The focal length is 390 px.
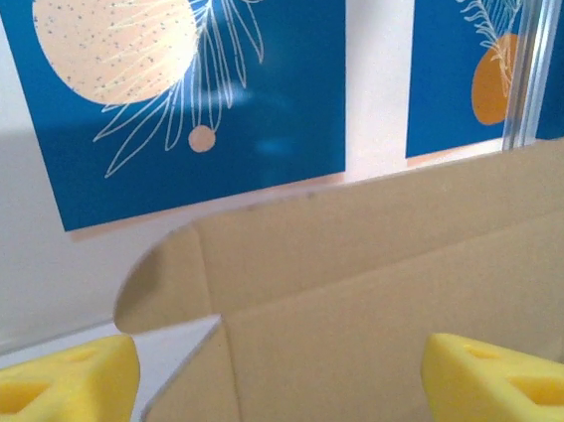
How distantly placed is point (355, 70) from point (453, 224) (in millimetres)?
422

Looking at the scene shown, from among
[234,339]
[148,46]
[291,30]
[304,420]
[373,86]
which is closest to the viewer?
[234,339]

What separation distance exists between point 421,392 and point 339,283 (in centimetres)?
11.7

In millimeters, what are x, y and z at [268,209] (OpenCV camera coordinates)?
(-6, -1, 174)

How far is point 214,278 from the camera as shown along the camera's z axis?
174 mm

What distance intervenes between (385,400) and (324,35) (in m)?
0.474

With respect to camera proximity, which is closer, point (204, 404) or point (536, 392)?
point (536, 392)

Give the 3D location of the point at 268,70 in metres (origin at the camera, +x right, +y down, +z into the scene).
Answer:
(-0.019, -0.191, 0.527)

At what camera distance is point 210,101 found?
50.7cm

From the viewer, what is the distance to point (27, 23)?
1.306 ft

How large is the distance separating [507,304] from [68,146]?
1.531 ft

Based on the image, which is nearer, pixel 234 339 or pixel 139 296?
pixel 139 296

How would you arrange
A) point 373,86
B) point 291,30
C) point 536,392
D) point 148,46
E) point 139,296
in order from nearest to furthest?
point 536,392 < point 139,296 < point 148,46 < point 291,30 < point 373,86

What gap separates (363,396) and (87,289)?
1.362ft

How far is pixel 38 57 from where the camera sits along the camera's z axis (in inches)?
16.20

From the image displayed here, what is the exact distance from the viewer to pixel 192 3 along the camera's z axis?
0.461 meters

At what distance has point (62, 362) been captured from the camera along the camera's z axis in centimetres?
7.5

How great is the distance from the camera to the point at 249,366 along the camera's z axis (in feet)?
0.634

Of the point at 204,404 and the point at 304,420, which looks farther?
the point at 304,420

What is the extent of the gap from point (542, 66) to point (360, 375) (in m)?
0.738

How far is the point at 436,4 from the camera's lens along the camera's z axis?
24.11 inches

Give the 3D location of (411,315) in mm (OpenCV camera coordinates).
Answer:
(77, 62, 233)

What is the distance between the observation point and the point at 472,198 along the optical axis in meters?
0.225
